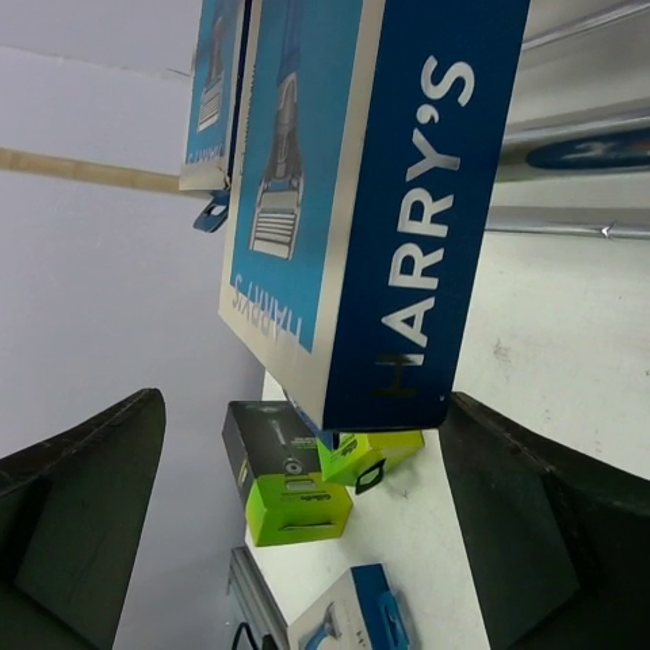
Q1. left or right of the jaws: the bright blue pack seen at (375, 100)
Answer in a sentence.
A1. Aligning the TCP with the bright blue pack seen at (375, 100) requires a shift to the right.

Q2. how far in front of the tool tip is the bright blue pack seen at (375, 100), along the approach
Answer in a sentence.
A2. Measured along the approach axis, the fingertips are short of the bright blue pack seen at (375, 100) by 1.9 cm.

